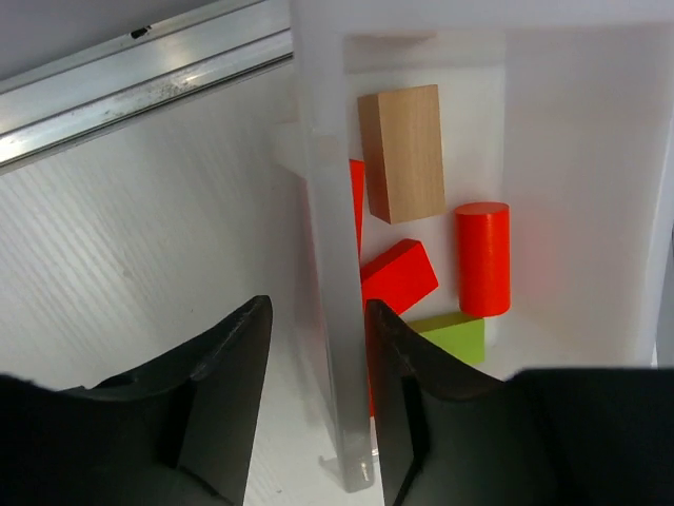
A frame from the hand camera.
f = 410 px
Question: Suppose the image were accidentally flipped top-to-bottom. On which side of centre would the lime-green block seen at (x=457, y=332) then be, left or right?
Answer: Right.

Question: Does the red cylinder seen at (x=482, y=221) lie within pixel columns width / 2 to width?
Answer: Yes.

